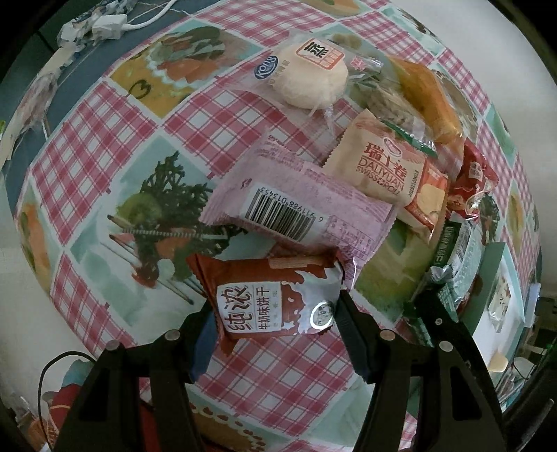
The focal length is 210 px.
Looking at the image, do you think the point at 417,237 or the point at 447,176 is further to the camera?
the point at 417,237

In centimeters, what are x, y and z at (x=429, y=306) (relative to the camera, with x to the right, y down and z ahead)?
(10.4, 4.6, 11.5)

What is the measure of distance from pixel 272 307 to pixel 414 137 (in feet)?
0.490

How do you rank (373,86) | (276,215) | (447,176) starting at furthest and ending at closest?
(373,86) > (447,176) > (276,215)

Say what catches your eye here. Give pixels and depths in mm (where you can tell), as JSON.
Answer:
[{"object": "Swiss roll packet", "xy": [389, 170], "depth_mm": 117}, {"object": "brown-red biscuit packet", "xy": [274, 302], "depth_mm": 100}, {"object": "checked tablecloth", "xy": [104, 146], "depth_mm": 117}, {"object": "pink barcoded packet", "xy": [299, 208], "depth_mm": 102}, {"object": "white cable", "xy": [104, 24]}, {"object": "round white bun", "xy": [309, 76], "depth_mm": 98}]

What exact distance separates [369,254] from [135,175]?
16.1 centimetres

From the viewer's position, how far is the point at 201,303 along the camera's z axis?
0.127 meters

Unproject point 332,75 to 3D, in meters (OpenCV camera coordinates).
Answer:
(0.033, -0.098, 0.098)

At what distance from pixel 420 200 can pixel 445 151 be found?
0.378ft

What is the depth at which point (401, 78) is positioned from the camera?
0.142 meters

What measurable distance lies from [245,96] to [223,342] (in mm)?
165

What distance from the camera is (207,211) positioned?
11.2 centimetres

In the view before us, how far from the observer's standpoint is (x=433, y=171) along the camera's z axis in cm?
11.6

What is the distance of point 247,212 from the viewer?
0.336ft

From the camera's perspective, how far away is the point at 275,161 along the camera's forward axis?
10.1 cm

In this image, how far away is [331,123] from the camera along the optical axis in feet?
0.469

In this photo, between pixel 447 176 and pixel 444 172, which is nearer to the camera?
pixel 447 176

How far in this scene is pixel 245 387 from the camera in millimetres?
124
